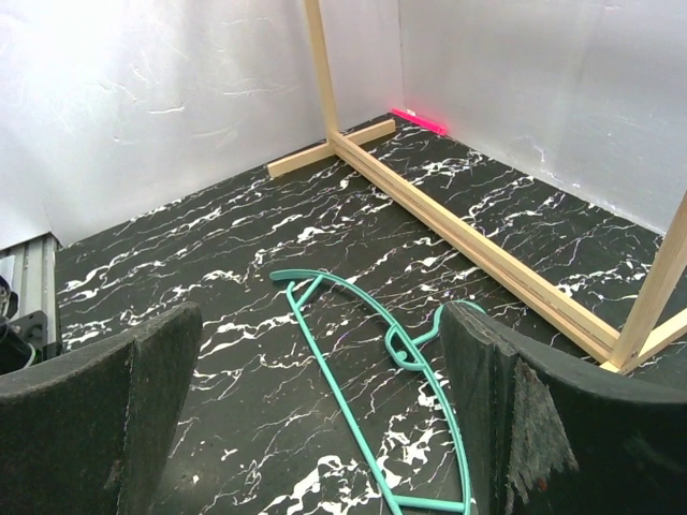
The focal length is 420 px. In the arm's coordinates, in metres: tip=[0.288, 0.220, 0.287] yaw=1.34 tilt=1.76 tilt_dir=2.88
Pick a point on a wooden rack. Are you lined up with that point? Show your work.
Wooden rack: at (624, 351)
Where the gripper would land if lowered vertically: below the image
Offset right in the image ~ 0.231 m
Offset up in the image ~ 0.125 m
Image right, in the arm's axes = (cos(yaw), sin(yaw)) = (cos(1.34), sin(1.34)) = (0.229, 0.973)
Image up, in the arm's axes = (-sin(yaw), cos(yaw)) = (-0.973, 0.229)
Move = offset right * image right + offset up * image up = 0.231 * (0.229, 0.973) + 0.125 * (-0.973, 0.229) = (-0.069, 0.253) m
Goal = tip + move = (0.288, 0.220) + (-0.069, 0.253) = (0.219, 0.473) m
Distance to move = sqrt((-0.069)**2 + 0.253**2) = 0.262 m
Lined up (within 0.02 m)? 0.262 >= 0.02, so no
